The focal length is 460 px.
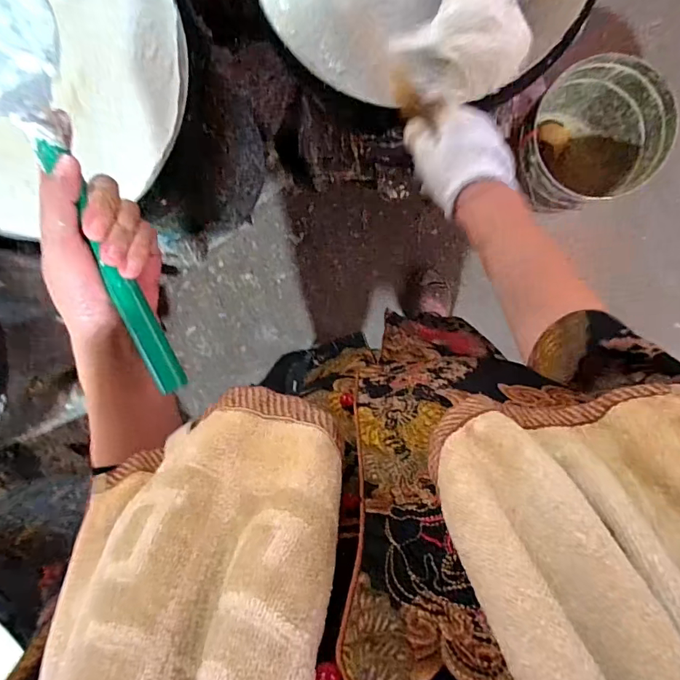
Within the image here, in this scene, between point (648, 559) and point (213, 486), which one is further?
point (213, 486)

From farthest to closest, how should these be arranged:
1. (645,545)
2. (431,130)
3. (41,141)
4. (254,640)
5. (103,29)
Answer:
(103,29)
(431,130)
(41,141)
(645,545)
(254,640)

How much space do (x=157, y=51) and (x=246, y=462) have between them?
52.3 cm

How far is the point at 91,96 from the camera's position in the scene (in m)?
0.546

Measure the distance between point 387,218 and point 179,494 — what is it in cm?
128.5

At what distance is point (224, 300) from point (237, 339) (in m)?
0.135

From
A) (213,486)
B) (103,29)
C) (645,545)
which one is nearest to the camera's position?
(645,545)

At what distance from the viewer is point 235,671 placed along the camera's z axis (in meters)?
0.147

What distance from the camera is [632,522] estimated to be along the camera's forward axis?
7.34 inches

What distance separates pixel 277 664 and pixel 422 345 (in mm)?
393

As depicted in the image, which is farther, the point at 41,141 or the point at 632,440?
the point at 41,141

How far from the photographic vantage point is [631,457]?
0.775 ft

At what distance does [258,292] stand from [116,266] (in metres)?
1.212

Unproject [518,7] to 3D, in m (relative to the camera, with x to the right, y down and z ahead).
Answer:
(0.193, -0.360, 0.504)

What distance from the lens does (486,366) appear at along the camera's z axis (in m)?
0.512

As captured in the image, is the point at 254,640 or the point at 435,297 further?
the point at 435,297

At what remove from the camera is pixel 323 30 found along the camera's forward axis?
523 millimetres

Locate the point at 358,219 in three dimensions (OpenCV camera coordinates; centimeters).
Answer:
(5.4, -36.9, 142.0)

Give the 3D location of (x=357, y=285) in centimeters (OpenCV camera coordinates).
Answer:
(5.4, -17.2, 146.5)

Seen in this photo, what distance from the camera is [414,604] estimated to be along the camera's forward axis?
0.189 m

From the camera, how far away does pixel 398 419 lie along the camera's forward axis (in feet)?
0.962

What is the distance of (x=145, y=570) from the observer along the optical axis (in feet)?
0.608

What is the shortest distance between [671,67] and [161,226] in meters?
1.486
